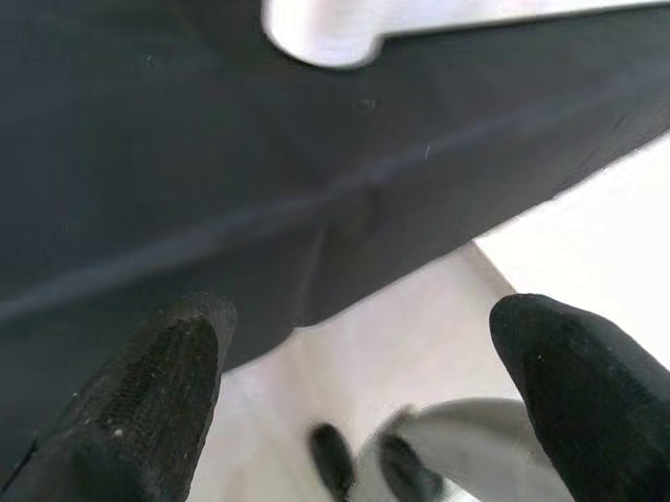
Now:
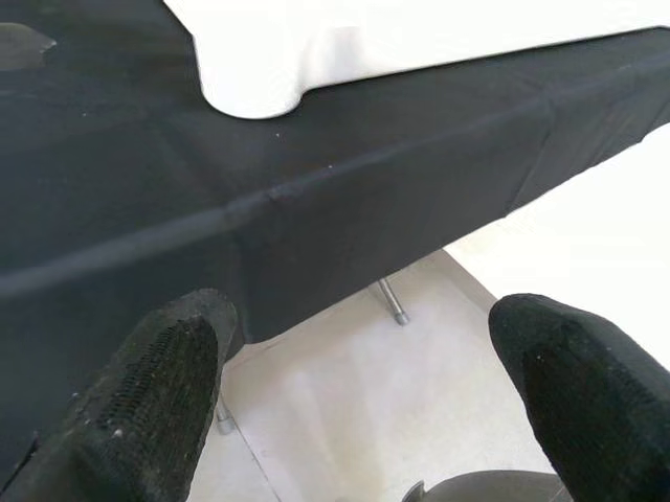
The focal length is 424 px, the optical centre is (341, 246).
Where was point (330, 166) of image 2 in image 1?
[426, 146]
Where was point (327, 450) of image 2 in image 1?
[318, 395]
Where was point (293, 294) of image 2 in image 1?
[362, 278]
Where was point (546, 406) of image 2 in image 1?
on the gripper
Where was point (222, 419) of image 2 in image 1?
hidden
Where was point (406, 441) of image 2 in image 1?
[394, 390]
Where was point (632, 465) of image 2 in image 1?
on the gripper
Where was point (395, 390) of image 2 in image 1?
[386, 341]
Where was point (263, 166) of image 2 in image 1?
[355, 141]
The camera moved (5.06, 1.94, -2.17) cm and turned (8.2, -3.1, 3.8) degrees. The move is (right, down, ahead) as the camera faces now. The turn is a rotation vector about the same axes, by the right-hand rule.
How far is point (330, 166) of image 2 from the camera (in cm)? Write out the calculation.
Match in image 1: (426, 146)
Lens distortion: small
Corrected for the turn = (426, 146) rotated by (-8.2, 3.1, -3.8) degrees = (443, 201)
Disparity in x = 443 − 330 = 113 px
Pixels from centre = 443 − 341 = 102 px
Depth = (focal length × move right − pixels from centre × move ahead) ÷ disparity = (424 × 5.06 − 102 × (-2.17)) ÷ 113 = (2145.44 − (-221.34)) ÷ 113 = 2366.78 ÷ 113 = 20.9 cm
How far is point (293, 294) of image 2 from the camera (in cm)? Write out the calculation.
Match in image 1: (362, 278)
Lens distortion: small
Corrected for the turn = (362, 278) rotated by (-8.2, 3.1, -3.8) degrees = (390, 338)
Disparity in x = 390 − 293 = 97 px
Pixels from centre = 390 − 341 = 49 px
Depth = (focal length × move right − pixels from centre × move ahead) ÷ disparity = (424 × 5.06 − 49 × (-2.17)) ÷ 97 = (2145.44 − (-106.33)) ÷ 97 = 2251.77 ÷ 97 = 23.2 cm
